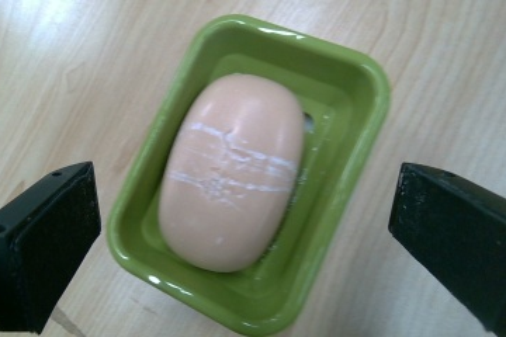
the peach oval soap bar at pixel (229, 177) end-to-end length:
4 inches
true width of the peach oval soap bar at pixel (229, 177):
2 inches
